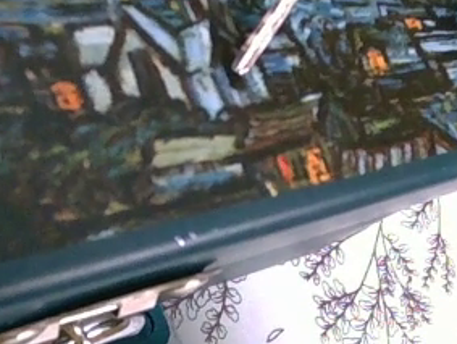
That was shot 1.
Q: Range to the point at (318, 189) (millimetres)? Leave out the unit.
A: 60
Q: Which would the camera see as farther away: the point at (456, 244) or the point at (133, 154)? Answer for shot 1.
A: point at (456, 244)
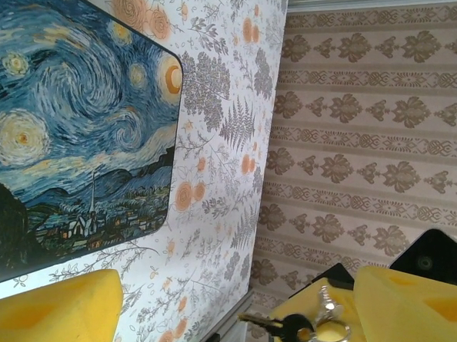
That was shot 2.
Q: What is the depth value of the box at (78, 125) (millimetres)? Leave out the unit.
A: 147
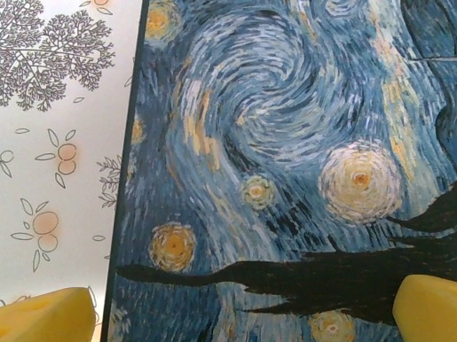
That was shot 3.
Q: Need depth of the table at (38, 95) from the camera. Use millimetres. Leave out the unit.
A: 189
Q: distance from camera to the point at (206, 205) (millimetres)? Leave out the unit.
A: 94
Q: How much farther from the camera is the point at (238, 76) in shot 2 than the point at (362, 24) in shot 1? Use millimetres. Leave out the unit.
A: 425
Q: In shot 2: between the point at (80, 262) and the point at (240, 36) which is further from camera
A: point at (240, 36)
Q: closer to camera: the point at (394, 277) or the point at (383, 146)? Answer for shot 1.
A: point at (383, 146)
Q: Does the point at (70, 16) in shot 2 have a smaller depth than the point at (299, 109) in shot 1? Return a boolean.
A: False
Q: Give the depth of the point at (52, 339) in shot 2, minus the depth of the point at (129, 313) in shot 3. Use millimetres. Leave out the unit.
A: -30
